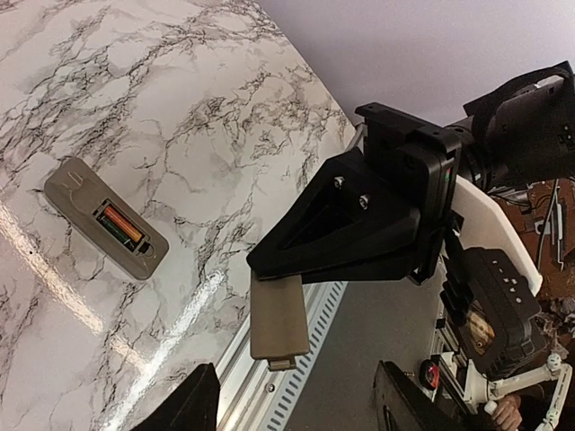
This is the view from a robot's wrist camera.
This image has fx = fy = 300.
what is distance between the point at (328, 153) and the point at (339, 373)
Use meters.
~0.380 meters.
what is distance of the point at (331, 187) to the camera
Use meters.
~0.160 meters.
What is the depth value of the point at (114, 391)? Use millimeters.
~208 millimeters.
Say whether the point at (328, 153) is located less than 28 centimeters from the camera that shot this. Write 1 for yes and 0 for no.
0
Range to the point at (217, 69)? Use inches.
~16.1 inches.
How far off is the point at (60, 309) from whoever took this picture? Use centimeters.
~19.9 centimeters.
